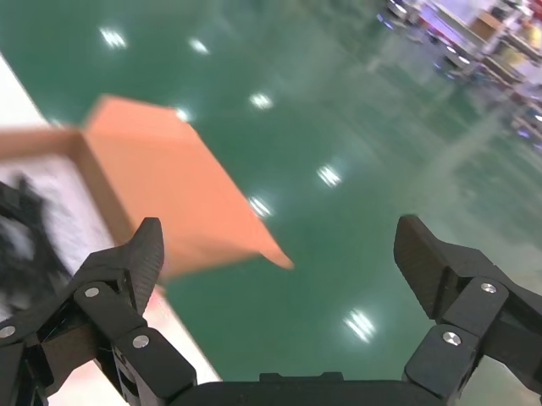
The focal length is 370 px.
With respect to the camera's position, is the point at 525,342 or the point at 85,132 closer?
the point at 525,342

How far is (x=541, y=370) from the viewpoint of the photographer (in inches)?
3.66

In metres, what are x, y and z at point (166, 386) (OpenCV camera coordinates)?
(-0.020, 0.035, 0.069)

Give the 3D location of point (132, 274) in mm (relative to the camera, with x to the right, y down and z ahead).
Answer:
(-42, 22, 111)

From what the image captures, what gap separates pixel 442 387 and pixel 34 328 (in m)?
0.09

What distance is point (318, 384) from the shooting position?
0.07 m

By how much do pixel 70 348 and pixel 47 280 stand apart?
13.21 inches

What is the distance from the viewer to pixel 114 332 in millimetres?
82

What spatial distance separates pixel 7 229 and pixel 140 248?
0.34 m

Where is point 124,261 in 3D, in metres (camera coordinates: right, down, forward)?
(-0.045, 0.018, 0.111)

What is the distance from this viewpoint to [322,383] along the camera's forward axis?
0.07 metres

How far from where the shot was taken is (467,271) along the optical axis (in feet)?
0.36

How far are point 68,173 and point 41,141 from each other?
52 mm

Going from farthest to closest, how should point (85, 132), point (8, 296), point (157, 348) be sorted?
point (85, 132) → point (8, 296) → point (157, 348)

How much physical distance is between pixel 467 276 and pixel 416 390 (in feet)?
0.17

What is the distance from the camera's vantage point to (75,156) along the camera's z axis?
1.609 feet

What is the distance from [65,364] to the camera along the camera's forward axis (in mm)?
93

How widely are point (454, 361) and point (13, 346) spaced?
9.4 centimetres

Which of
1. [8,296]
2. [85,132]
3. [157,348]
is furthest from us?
[85,132]

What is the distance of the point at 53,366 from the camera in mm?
90

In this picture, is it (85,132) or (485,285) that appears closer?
(485,285)

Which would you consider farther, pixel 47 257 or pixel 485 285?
pixel 47 257

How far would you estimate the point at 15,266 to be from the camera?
1.179 ft
